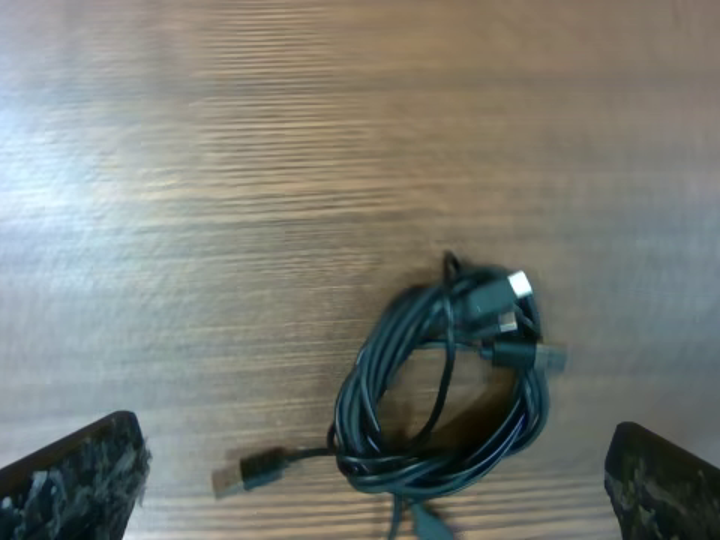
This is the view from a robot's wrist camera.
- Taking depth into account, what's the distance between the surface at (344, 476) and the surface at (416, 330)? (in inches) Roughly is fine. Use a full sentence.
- The vector from the surface at (344, 476) to the surface at (416, 330) has a length of 3 in.
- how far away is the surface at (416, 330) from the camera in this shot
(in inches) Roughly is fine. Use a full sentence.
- The surface at (416, 330) appears at a camera distance of 8 in.
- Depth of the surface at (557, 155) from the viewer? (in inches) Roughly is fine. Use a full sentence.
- From where the picture was taken, the surface at (557, 155) is about 8 in away.
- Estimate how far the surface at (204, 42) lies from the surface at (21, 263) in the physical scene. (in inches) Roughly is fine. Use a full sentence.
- A string stretched from the surface at (21, 263) to the surface at (204, 42) would measure 5 in.
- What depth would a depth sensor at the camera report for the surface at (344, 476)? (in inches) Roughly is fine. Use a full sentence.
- Relative to the camera, the surface at (344, 476) sits at a depth of 9 in.
